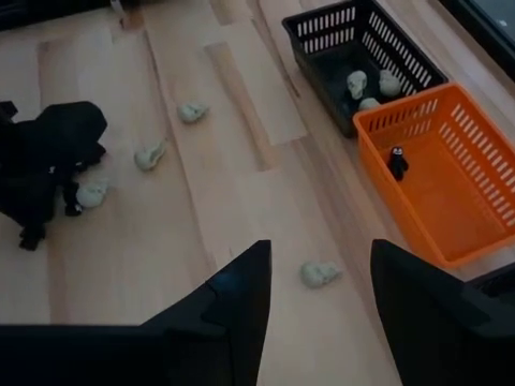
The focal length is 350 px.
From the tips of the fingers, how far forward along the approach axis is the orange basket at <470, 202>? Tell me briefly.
Around 21.3 centimeters to go.
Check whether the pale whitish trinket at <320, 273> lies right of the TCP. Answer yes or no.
Yes.
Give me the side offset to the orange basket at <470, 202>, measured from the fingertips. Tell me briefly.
16.6 centimeters right, more or less.
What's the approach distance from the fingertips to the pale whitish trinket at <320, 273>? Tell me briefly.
About 15.5 centimeters.
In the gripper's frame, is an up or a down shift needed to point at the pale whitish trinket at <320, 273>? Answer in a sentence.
The gripper should go down.
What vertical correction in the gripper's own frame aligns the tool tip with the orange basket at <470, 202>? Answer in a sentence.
You'd move 6.7 centimeters down.
